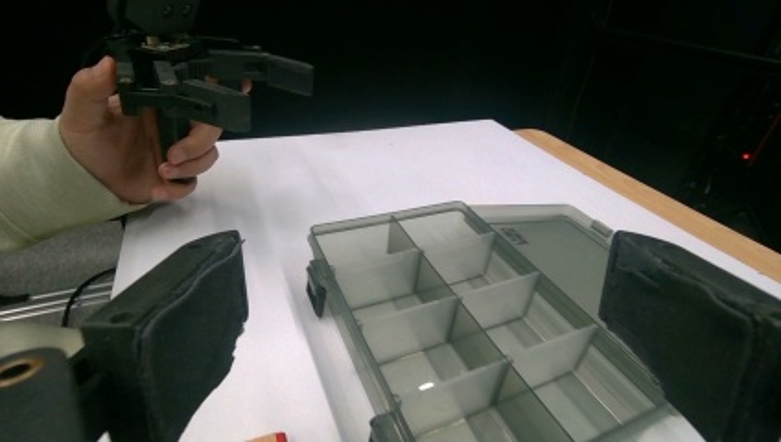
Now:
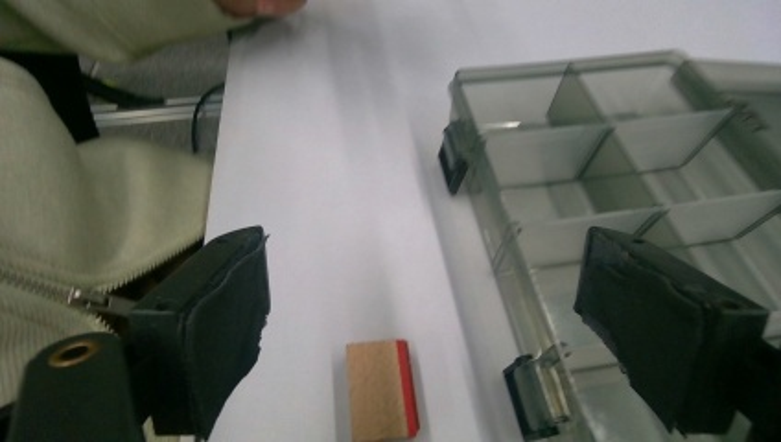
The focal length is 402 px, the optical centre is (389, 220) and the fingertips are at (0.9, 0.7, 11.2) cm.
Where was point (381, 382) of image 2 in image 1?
out of view
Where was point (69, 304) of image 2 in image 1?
out of view
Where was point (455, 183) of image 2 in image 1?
[319, 306]
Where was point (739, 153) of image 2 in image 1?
[507, 258]
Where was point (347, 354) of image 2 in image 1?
out of view
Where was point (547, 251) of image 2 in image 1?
[389, 343]
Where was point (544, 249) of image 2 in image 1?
[386, 341]
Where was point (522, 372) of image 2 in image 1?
[375, 431]
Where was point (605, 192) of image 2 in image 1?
[431, 297]
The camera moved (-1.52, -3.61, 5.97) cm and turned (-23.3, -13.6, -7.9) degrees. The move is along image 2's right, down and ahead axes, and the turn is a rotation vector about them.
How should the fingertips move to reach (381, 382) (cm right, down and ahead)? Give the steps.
Same point in image 1: out of view, so can't triangulate
Depth ~ 14.9 cm
Right of the camera = (x - centre x) * depth / focal length = (381 - 389) * 14.9 / 402 = -0.3 cm
Down from the camera = (y - centre y) * depth / focal length = (382 - 220) * 14.9 / 402 = 6.0 cm
From the fingertips = (right, down, depth) - fingertips = (-0.3, 6.0, 14.9) - (0.9, 0.7, 11.2) = (-1.2, 5.3, 3.7) cm
Between the fingers? no
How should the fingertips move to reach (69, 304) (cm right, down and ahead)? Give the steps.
Same point in image 1: out of view, so can't triangulate
Depth ~ 16.8 cm
Right of the camera ~ -13.6 cm
Down from the camera ~ 3.6 cm
From the fingertips = (right, down, depth) - fingertips = (-13.6, 3.6, 16.8) - (0.9, 0.7, 11.2) = (-14.5, 2.9, 5.6) cm
Between the fingers? no
